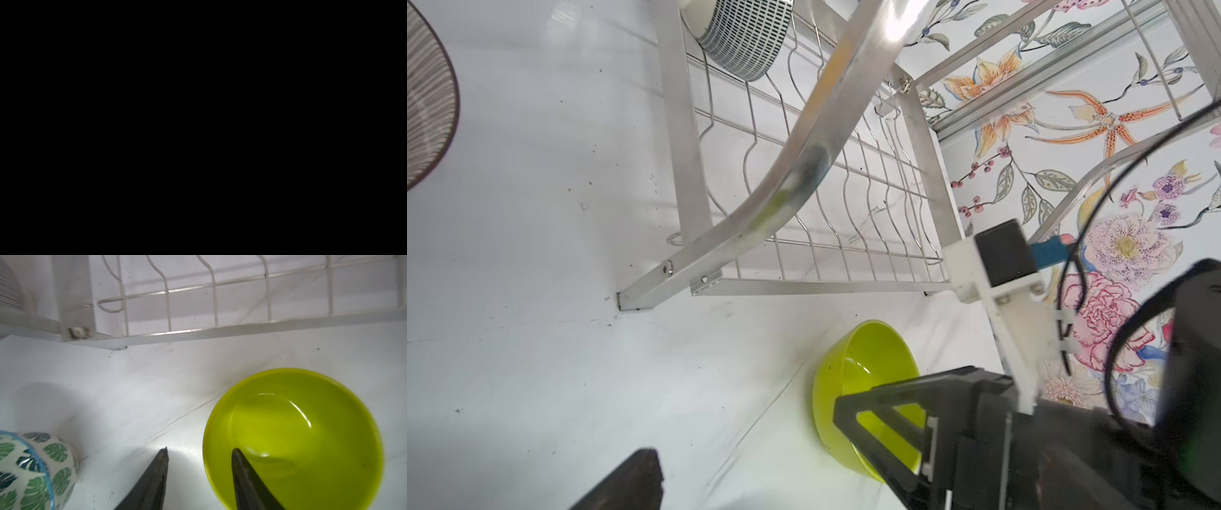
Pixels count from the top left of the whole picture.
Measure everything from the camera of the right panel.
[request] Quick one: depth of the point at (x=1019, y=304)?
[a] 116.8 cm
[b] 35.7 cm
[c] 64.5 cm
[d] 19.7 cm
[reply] [d]
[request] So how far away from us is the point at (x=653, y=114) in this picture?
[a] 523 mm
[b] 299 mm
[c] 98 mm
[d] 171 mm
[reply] [b]
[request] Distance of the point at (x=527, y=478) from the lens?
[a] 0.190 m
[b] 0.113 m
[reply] [a]
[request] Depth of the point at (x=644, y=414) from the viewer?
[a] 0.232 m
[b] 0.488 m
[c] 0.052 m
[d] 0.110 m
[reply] [a]
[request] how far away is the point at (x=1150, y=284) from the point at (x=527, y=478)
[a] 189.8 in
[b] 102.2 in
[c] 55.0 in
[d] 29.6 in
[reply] [d]
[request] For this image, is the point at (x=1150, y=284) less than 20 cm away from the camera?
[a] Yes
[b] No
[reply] [b]
